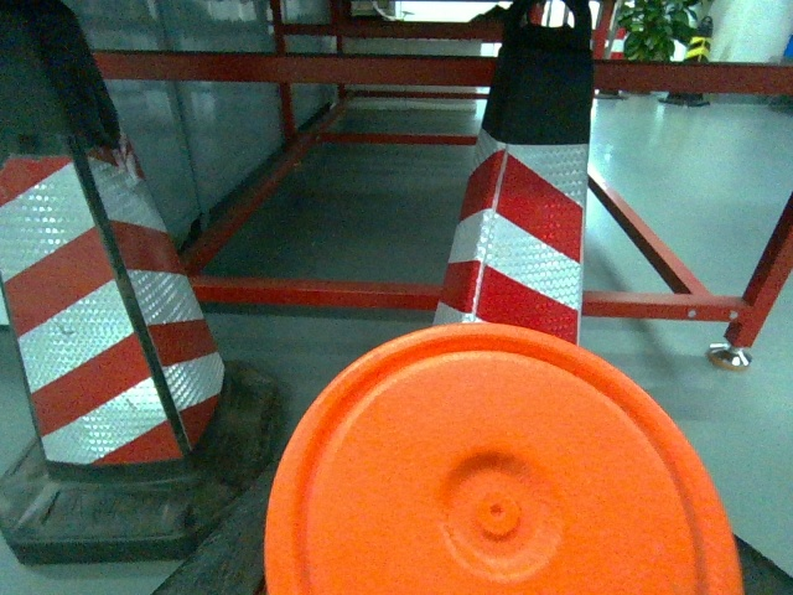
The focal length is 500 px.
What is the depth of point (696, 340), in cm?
111.6
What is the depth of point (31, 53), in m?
0.465
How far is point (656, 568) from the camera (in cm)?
6.2
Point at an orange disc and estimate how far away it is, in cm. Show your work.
Pixel: (502, 477)
Opposite edges: (281, 459), (699, 459)
Apparent size = 699 - 281 = 418 px
Real size: about 5.4 cm
Depth = focal length * real size / apparent size = 500 * 5.4 / 418 = 6.5 cm
